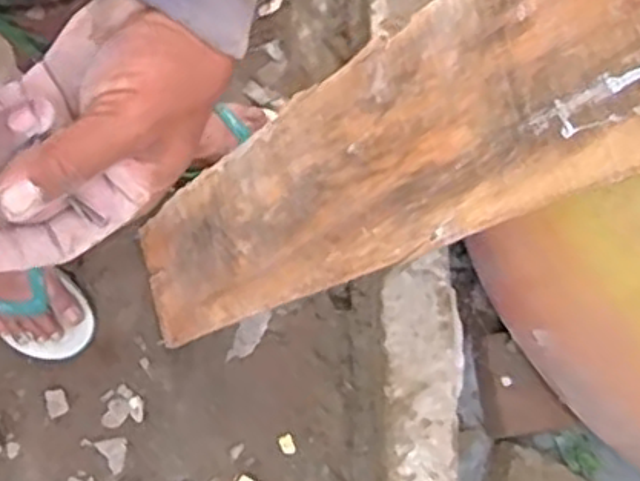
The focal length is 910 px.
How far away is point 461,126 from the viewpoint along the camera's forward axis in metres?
0.661

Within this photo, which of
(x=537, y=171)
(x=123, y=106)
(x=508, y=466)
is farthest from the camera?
(x=508, y=466)

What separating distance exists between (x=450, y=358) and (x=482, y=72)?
13.94 inches

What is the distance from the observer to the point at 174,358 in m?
1.185

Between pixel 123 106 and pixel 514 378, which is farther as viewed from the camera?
pixel 514 378

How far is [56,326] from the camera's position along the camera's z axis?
1163 mm

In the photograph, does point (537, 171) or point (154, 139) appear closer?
point (154, 139)

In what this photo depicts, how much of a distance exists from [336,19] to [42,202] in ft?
2.957

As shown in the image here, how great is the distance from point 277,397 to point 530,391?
13.42 inches

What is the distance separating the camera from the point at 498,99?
62.8 centimetres

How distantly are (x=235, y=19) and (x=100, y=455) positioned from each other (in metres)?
0.869

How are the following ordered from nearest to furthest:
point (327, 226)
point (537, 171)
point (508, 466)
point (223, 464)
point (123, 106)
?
point (123, 106) → point (537, 171) → point (327, 226) → point (508, 466) → point (223, 464)

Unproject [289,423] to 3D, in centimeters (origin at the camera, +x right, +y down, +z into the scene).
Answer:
(-4.0, 23.6, 117.7)

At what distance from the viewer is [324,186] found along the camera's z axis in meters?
0.816

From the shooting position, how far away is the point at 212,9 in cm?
42.0

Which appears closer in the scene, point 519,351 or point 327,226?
point 327,226

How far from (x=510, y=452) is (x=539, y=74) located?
51.0 centimetres

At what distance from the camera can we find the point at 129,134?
0.399 m

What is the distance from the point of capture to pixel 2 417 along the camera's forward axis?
1.166 metres

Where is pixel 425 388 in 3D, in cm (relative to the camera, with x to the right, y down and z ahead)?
(10.2, 14.3, 89.3)

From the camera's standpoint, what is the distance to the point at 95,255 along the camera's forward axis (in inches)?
47.52

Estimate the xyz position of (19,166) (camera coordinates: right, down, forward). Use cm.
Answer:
(-13.2, -3.2, 39.4)

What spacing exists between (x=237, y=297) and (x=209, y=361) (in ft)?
0.783
